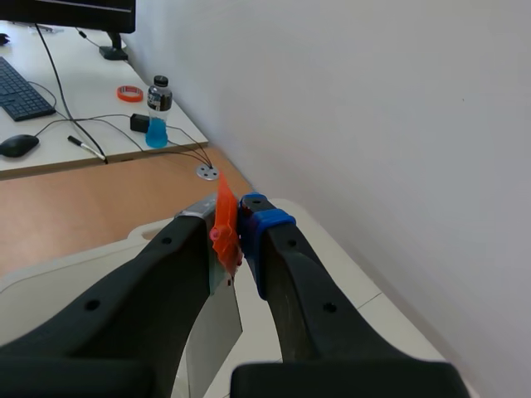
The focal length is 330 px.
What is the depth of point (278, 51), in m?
0.800
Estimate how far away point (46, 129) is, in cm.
94.4
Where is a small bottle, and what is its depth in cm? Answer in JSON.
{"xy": [159, 94], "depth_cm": 91.6}
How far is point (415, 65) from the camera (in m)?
0.559
